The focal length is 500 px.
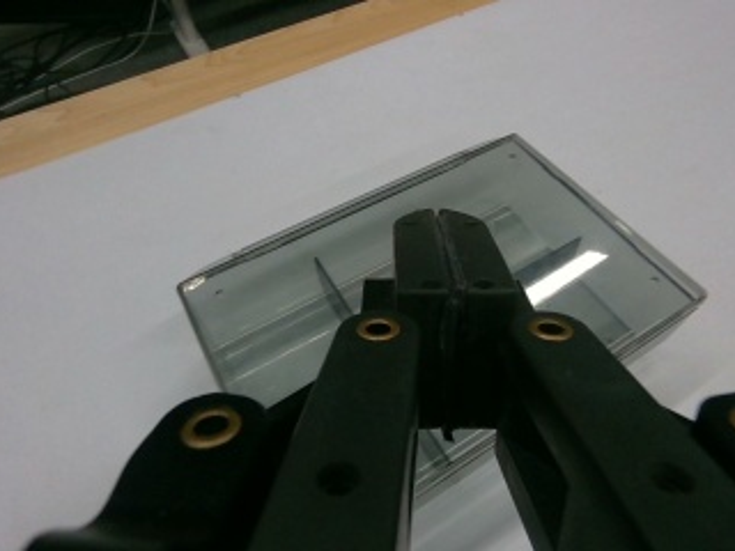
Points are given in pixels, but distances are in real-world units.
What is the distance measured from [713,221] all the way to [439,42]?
24.5cm

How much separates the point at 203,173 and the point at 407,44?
19.6 centimetres

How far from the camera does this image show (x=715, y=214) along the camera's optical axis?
0.922 feet

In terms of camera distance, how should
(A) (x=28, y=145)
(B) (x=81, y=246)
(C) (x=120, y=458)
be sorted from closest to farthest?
(C) (x=120, y=458)
(B) (x=81, y=246)
(A) (x=28, y=145)

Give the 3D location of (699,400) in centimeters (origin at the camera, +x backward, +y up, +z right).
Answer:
(-21.9, -5.8, 15.3)

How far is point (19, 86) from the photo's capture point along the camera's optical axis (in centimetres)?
157.5

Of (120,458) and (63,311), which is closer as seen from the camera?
(120,458)

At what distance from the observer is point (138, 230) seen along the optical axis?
11.86 inches

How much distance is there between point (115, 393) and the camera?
0.242 meters

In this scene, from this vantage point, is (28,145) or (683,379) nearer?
(683,379)

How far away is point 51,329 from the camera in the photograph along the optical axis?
266 millimetres

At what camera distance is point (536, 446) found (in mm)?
70

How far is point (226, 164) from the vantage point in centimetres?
33.0

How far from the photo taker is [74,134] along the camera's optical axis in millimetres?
385

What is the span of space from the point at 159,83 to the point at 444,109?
0.237 meters

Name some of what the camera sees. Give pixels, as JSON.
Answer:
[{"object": "box lid", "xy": [591, 246]}]

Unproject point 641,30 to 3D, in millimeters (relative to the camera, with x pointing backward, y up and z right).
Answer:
(-396, 203, 227)

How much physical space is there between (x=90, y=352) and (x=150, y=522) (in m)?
0.236
